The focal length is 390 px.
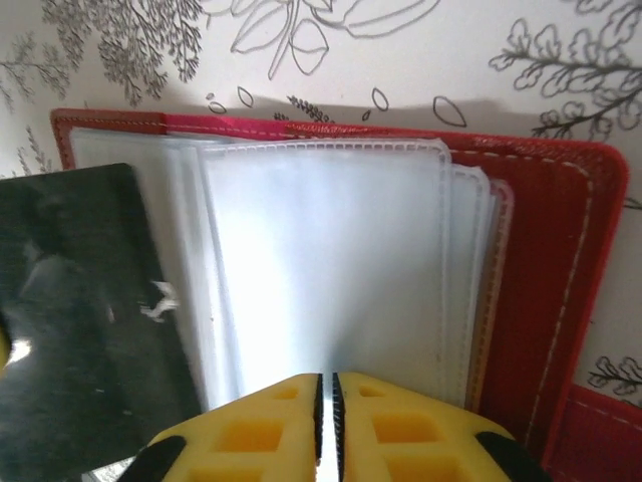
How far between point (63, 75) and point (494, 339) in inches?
6.14

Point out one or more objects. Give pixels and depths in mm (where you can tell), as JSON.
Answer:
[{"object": "clear sleeve", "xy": [331, 261]}, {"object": "dark credit card", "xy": [85, 321], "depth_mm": 99}]

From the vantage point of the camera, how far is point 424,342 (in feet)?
0.25

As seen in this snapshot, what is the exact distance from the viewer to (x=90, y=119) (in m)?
0.12

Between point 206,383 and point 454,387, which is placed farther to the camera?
point 206,383

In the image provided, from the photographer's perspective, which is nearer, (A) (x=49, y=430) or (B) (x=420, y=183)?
(B) (x=420, y=183)

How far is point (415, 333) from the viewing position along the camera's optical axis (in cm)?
7.8

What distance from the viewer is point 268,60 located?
84mm

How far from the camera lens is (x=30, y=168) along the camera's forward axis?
17.3 cm

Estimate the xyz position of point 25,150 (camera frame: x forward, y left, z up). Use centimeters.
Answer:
(17.1, 13.2, 4.0)

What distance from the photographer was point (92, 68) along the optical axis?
0.12 metres

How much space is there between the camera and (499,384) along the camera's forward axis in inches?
2.89

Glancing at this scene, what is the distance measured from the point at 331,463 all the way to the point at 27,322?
0.08m

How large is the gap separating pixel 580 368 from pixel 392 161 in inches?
1.89

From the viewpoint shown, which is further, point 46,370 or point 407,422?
point 46,370

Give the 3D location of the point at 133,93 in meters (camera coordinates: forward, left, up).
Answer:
(0.114, 0.056, 0.043)

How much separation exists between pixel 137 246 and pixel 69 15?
7.9 centimetres

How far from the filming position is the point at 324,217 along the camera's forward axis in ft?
0.26
